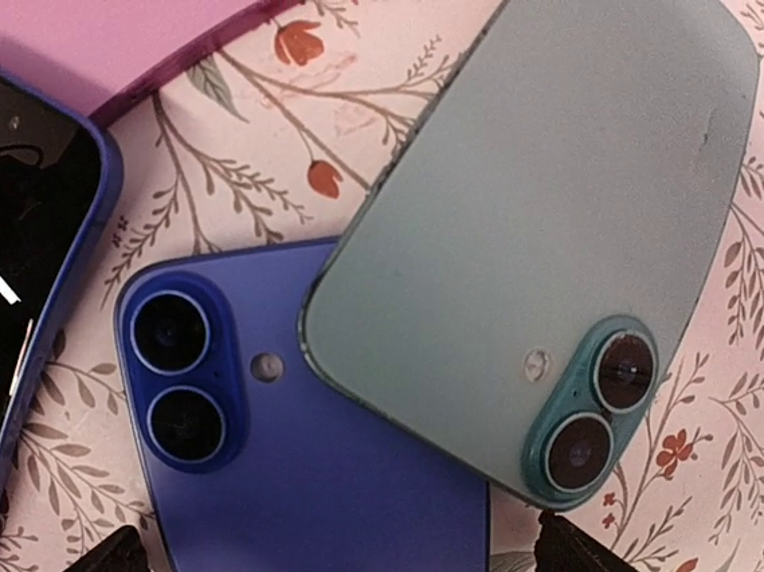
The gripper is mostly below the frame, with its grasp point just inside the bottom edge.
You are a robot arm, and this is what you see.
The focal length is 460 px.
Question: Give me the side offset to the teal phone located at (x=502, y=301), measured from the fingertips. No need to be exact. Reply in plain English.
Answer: Probably 0.03 meters right.

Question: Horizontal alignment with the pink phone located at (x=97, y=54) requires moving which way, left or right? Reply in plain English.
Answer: Left!

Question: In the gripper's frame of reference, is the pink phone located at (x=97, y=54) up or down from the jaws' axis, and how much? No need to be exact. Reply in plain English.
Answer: Nudge it 0.11 meters up.

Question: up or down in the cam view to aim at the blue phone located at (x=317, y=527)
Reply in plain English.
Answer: Up.

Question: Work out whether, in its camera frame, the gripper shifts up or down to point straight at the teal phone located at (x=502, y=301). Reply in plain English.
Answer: I'd say up.

